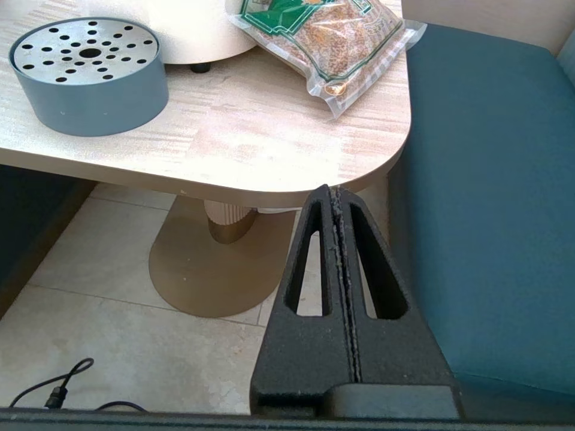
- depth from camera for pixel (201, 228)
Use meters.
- 1.147 m
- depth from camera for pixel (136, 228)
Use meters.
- 1.150 m
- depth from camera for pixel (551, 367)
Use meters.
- 0.556 m
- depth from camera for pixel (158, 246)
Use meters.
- 1.106 m
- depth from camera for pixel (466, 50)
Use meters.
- 1.148 m
